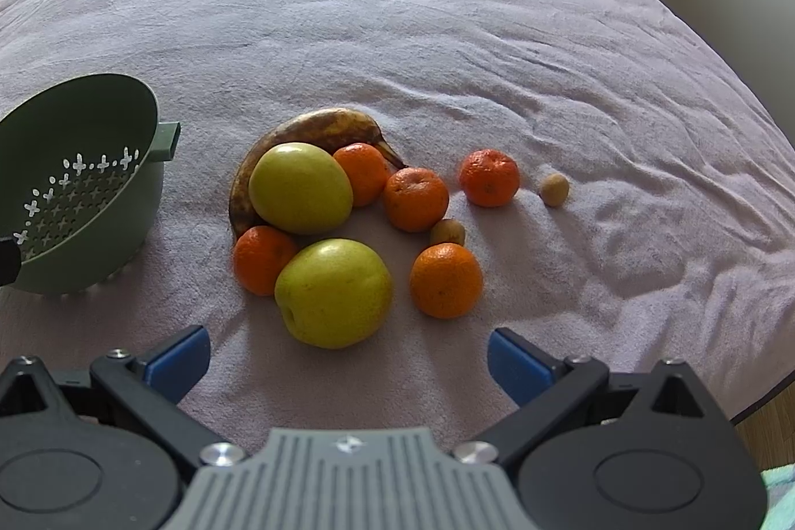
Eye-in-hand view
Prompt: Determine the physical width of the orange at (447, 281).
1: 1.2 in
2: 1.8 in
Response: 2: 1.8 in

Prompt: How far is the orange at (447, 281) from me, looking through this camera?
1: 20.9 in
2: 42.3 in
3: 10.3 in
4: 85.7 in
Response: 3: 10.3 in

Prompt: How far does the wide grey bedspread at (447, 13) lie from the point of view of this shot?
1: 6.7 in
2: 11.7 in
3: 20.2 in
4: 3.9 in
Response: 3: 20.2 in

